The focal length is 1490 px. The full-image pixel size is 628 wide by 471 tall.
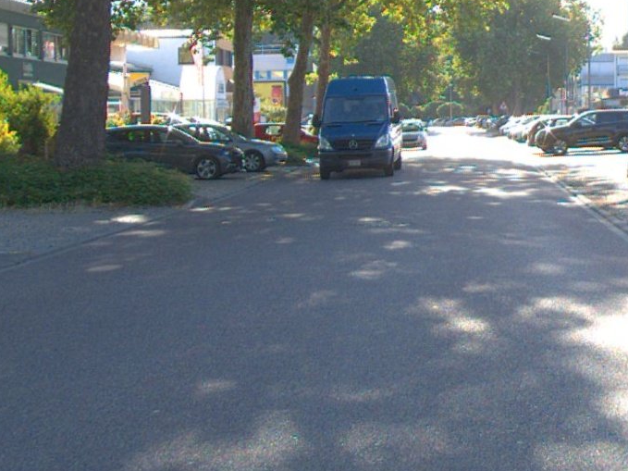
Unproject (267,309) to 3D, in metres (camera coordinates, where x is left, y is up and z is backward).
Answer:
(0.33, -0.51, -11.08)

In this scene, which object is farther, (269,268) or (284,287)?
(269,268)

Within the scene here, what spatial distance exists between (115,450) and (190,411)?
0.77m

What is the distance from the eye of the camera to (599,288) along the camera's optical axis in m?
12.5

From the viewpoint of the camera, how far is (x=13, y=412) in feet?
24.3

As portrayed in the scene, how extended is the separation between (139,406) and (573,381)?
7.58 feet

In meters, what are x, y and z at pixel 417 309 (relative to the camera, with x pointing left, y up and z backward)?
(-0.76, -0.52, -11.07)

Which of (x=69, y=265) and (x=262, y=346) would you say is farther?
(x=69, y=265)

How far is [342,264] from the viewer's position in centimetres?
1465

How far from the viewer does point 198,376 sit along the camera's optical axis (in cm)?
821

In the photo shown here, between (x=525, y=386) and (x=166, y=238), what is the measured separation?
40.9 feet

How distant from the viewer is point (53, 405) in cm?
755

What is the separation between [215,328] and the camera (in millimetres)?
10171

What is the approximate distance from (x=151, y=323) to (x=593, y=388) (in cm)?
374

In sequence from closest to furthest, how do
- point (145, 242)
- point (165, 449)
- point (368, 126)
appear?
point (165, 449) < point (145, 242) < point (368, 126)

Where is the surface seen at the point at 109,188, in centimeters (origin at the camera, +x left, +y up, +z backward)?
(385, 88, -2922)

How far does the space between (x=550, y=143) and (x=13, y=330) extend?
50890 mm

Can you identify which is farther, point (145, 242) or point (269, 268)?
point (145, 242)

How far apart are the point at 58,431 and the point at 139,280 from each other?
6805 millimetres

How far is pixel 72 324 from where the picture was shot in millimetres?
10823

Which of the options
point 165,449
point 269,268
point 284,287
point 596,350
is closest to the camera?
point 165,449

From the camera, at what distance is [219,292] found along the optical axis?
40.8 ft

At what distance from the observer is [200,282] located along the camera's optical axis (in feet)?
43.6
